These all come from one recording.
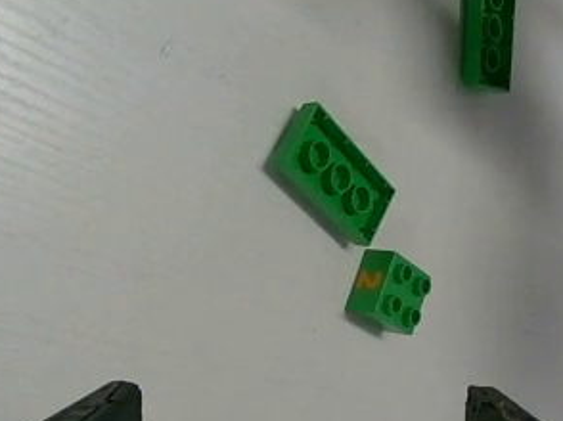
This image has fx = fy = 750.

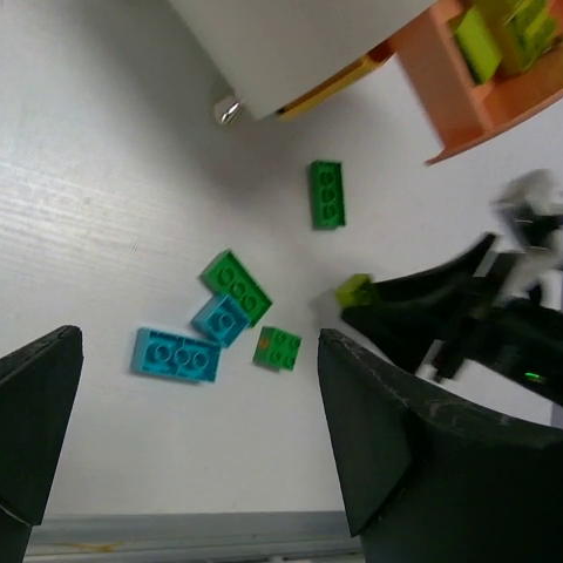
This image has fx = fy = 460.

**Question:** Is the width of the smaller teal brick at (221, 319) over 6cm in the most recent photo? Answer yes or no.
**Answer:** No

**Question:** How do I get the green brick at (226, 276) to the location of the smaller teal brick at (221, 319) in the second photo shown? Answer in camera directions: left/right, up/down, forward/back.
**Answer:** Left: 0.5cm, then down: 3.6cm, then back: 1.1cm

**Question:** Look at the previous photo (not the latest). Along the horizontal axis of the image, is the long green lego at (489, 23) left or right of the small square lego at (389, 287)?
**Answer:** Right

